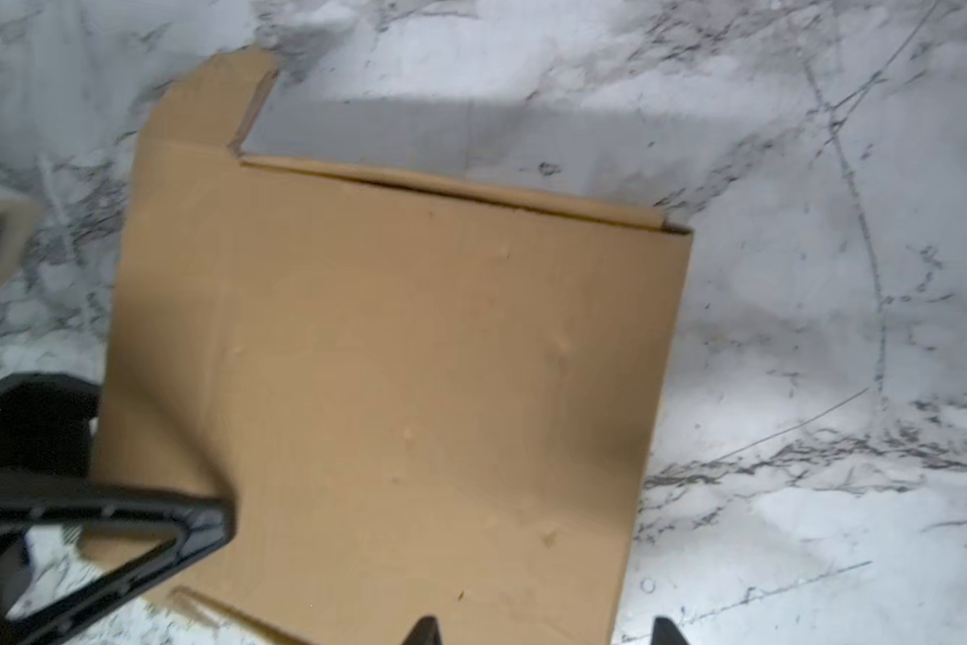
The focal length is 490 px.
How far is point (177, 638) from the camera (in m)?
0.243
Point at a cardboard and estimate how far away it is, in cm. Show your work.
Position in the image: (391, 343)
Endpoints: (284, 639), (468, 182)
Size in pixels = sqrt((468 - 284)^2 + (639 - 182)^2) = 493 px
Real size: about 15.3 cm
Depth = focal length * real size / size in pixels = 490 * 15.3 / 493 = 15.2 cm
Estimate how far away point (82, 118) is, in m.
0.262
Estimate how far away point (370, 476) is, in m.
0.157
